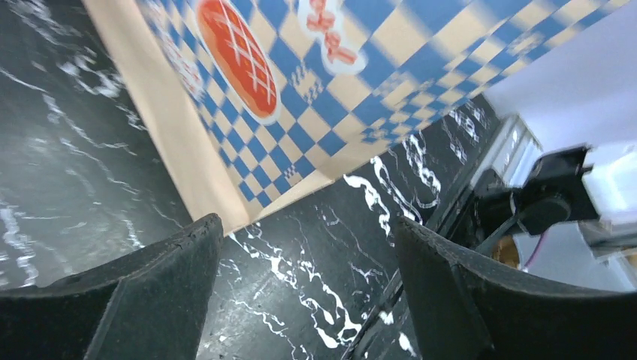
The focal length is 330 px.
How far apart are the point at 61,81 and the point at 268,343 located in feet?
0.886

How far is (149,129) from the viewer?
0.904ft

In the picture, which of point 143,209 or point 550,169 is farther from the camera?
point 550,169

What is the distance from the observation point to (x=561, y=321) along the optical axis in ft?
0.165

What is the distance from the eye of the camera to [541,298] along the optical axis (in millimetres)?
55

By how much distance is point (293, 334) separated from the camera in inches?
11.17

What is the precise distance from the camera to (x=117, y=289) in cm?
7.0

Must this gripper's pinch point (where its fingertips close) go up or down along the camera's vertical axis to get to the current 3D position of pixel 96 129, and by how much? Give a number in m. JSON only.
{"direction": "up", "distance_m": 0.061}

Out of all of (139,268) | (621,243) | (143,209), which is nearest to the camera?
(139,268)

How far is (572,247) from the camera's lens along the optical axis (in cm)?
53.7

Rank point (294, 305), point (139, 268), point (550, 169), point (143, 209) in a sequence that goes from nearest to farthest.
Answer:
point (139, 268)
point (143, 209)
point (294, 305)
point (550, 169)

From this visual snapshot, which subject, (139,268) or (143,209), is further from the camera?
(143,209)

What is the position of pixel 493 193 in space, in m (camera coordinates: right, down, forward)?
(0.252, 0.014, 0.449)

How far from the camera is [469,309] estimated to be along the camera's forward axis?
7.9cm

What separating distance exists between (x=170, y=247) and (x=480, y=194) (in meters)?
0.479

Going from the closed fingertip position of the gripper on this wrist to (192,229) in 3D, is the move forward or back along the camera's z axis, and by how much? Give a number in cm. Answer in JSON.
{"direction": "back", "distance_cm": 3.1}

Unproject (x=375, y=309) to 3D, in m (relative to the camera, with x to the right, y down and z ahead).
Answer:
(0.066, 0.132, 0.338)

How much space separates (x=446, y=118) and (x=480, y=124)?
0.311 ft

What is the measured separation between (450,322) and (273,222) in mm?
230

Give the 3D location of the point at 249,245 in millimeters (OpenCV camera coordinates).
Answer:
(-57, 56, 289)

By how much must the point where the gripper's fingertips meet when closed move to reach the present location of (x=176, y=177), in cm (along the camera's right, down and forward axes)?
(-11.1, -2.3, 12.1)

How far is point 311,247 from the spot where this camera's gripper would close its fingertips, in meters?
0.176

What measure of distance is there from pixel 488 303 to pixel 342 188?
0.293m

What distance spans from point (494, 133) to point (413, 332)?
40.8 cm

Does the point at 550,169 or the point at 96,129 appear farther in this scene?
the point at 550,169

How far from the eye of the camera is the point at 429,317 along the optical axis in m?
0.106

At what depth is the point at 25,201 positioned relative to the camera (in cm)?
21.9
